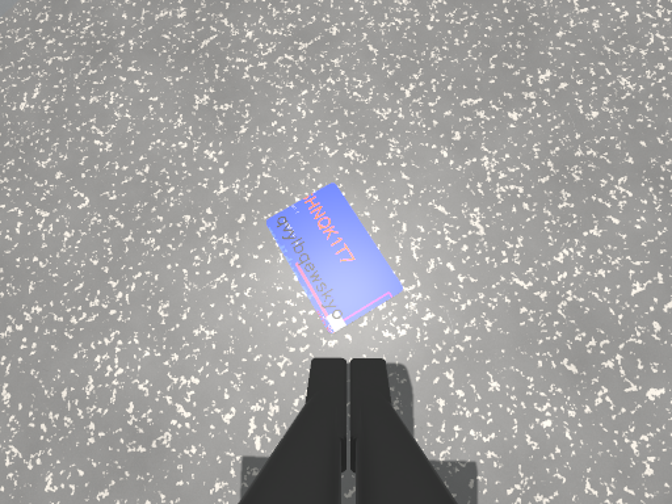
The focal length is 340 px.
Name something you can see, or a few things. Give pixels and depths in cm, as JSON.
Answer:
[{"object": "card", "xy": [334, 257], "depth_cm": 21.9}]

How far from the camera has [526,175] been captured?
22.8 cm

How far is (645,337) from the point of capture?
20.0 cm

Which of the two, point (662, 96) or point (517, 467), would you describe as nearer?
point (517, 467)

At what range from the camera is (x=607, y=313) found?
205 millimetres

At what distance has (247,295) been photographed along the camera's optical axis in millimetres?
216

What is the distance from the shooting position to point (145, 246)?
0.743 ft

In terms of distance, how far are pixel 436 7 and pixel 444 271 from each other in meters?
0.208

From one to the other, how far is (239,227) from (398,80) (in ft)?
0.513

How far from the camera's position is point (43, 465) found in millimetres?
197

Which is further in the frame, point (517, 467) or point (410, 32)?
point (410, 32)

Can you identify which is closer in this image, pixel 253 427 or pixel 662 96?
pixel 253 427

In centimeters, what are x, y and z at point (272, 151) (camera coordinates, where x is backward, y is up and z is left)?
(-24.0, 7.1, 4.5)

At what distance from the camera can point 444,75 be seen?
24.9 cm

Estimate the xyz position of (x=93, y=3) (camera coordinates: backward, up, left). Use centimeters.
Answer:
(-27.9, 20.3, 19.8)

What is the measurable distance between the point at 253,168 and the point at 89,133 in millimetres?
127

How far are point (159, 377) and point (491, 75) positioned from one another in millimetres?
302

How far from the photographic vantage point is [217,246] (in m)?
0.225
